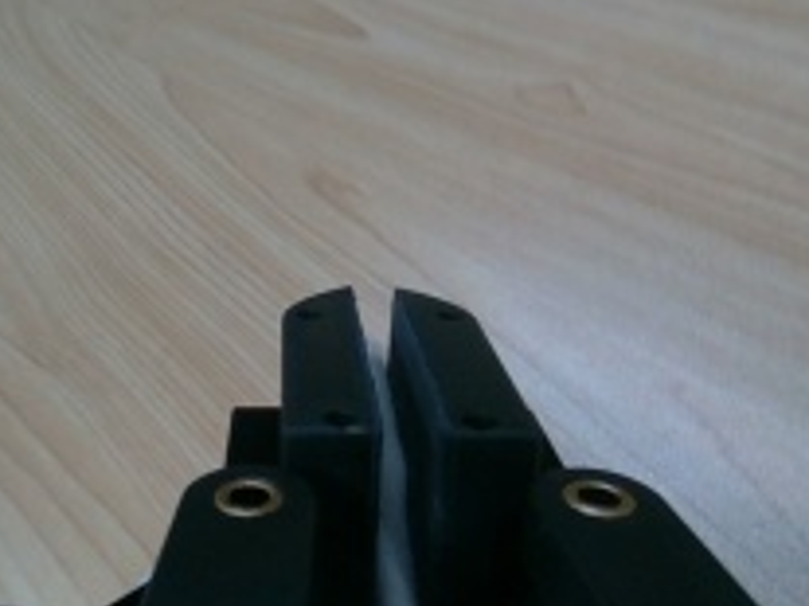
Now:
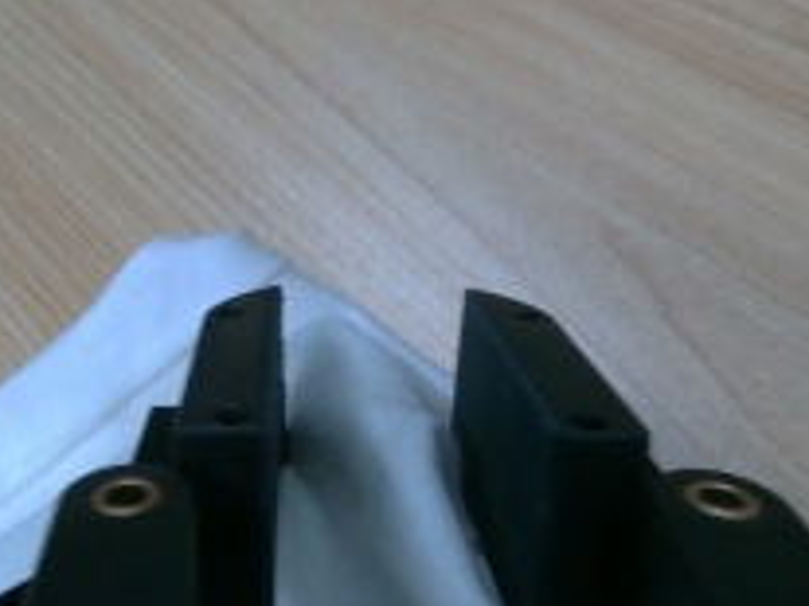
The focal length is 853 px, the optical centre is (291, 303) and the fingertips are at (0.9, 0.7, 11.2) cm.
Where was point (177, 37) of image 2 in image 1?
[328, 250]
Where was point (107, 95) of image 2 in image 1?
[277, 301]
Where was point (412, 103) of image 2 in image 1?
[512, 291]
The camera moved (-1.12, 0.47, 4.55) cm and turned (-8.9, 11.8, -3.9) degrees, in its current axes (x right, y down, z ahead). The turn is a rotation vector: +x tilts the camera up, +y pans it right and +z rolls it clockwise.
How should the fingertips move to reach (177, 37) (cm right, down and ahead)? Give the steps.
In image 1: (328, 250)
Lens distortion: small
Corrected for the turn = (328, 250) rotated by (8.9, -11.8, 3.9) degrees = (158, 109)
Disparity in y = 109 - 37 = 72 px
Pixels from centre = 109 - 303 = -194 px
Depth = (focal length * move down - pixels from centre * move ahead) / disparity = (853 * 0.47 - (-194) * 4.55) / 72 = (400.91 - (-882.7)) / 72 = 1283.61 / 72 = 17.8 cm
Right of the camera = (x - centre x) * depth / focal length = (177 - 291) * 17.8 / 853 = -2.4 cm
Down from the camera = (y - centre y) * depth / focal length = (37 - 303) * 17.8 / 853 = -5.6 cm
From the fingertips = (right, down, depth) - fingertips = (-2.4, -5.6, 17.8) - (0.9, 0.7, 11.2) = (-3.3, -6.3, 6.6) cm
Would the fingertips close on that exact spot? no
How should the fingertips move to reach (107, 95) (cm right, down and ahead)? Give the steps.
In image 1: (277, 301)
Lens distortion: small
Corrected for the turn = (277, 301) rotated by (8.9, -11.8, 3.9) degrees = (101, 158)
Disparity in y = 158 - 95 = 63 px
Pixels from centre = 158 - 303 = -145 px
Depth = (focal length * move down - pixels from centre * move ahead) / disparity = (853 * 0.47 - (-145) * 4.55) / 63 = (400.91 - (-659.75)) / 63 = 1060.66 / 63 = 16.8 cm
Right of the camera = (x - centre x) * depth / focal length = (107 - 291) * 16.8 / 853 = -3.6 cm
Down from the camera = (y - centre y) * depth / focal length = (95 - 303) * 16.8 / 853 = -4.1 cm
From the fingertips = (right, down, depth) - fingertips = (-3.6, -4.1, 16.8) - (0.9, 0.7, 11.2) = (-4.5, -4.8, 5.6) cm
Would the fingertips close on that exact spot? no
